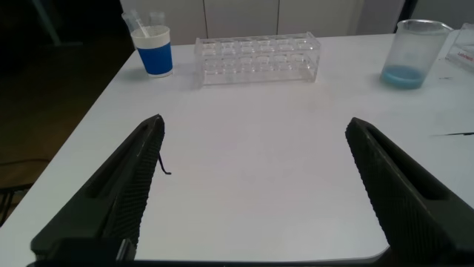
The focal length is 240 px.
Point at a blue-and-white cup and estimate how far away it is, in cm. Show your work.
Pixel: (153, 45)
Endpoints: (149, 26), (154, 76)
Span in pixels = sqrt((154 - 149)**2 + (76 - 26)**2) = 50 px
True span ~ 10.4 cm
Depth = focal length * true span / span in pixels = 240 * 10.4 / 50 = 49.9 cm
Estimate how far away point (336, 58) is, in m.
0.556
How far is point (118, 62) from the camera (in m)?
2.393
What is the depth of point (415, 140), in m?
0.343
